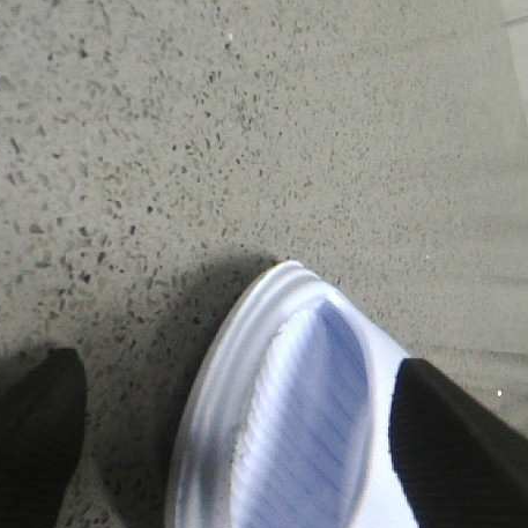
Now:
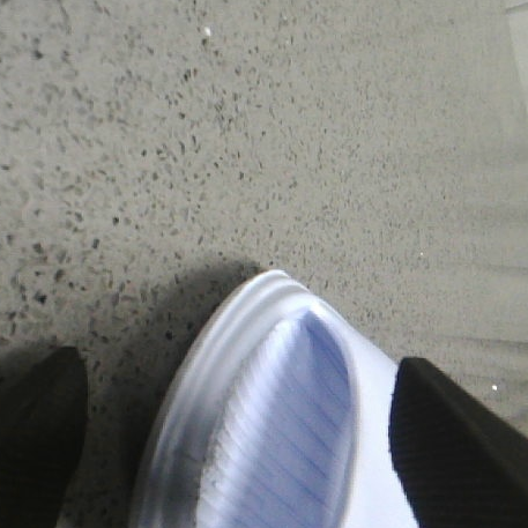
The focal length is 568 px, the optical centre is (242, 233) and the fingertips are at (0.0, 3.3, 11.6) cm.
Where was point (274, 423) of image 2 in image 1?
[293, 408]
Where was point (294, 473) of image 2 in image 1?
[311, 458]
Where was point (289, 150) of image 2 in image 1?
[304, 151]
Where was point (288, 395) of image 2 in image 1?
[305, 382]
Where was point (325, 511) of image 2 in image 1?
[340, 498]
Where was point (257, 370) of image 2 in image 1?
[278, 355]
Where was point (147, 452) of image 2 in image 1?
[182, 427]
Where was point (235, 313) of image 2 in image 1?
[257, 299]
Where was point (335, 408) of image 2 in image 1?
[349, 398]
